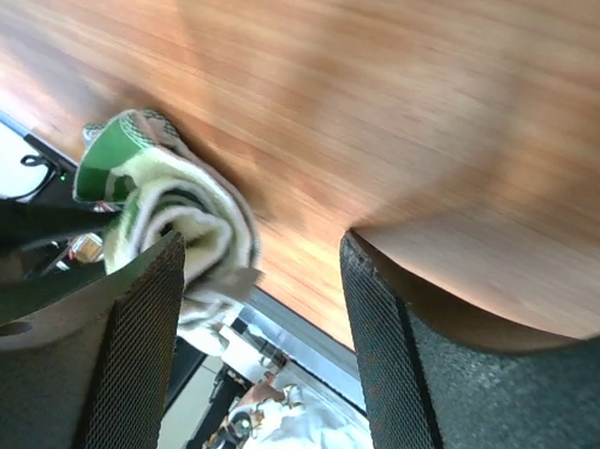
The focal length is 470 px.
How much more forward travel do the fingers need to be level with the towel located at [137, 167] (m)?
0.036 m.
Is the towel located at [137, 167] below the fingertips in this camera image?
No.
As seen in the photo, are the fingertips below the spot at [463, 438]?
No.
